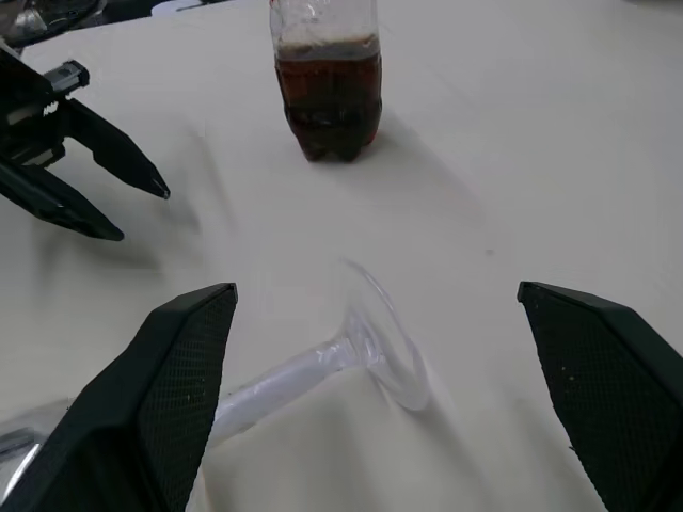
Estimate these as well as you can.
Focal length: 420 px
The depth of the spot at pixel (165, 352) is 6.5 centimetres.
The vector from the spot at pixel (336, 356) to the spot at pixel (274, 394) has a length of 3.1 centimetres.
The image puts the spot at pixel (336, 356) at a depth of 19.0 centimetres.
